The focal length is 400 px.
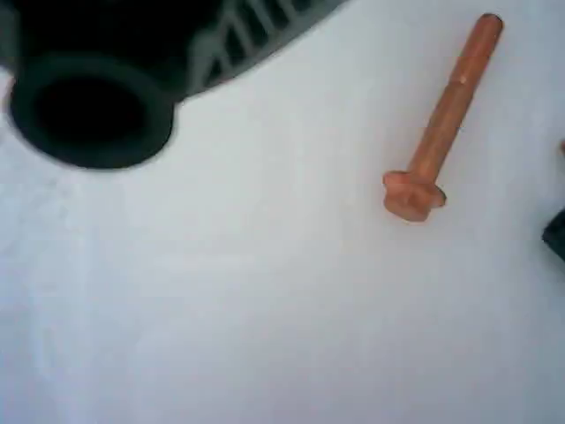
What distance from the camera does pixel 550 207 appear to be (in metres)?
0.258

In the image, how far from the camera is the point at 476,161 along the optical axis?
25.9cm

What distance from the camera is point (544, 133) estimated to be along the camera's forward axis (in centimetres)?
25.6

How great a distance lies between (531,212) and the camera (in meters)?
0.259

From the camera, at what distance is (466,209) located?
10.26 inches

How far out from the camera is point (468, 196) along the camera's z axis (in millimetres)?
260

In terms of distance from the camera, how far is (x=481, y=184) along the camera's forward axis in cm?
26.0

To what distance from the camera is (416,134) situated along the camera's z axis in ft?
0.853

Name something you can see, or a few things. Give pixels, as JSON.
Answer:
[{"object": "sleeve", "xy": [89, 110]}]

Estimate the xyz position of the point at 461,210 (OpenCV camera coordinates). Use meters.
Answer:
(0.110, -0.001, 0.261)
